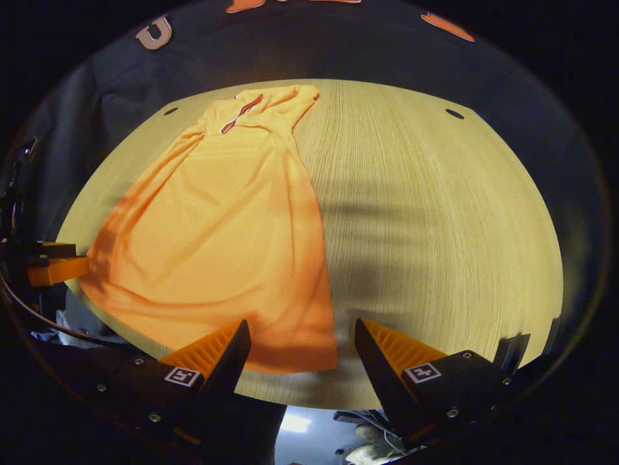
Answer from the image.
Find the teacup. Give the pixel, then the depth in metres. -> not in the image
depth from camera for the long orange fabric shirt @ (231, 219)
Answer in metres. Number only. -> 0.198
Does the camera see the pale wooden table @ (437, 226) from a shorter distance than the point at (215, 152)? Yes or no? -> yes
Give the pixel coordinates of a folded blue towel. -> not visible
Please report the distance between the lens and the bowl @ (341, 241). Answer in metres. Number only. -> no bowl visible
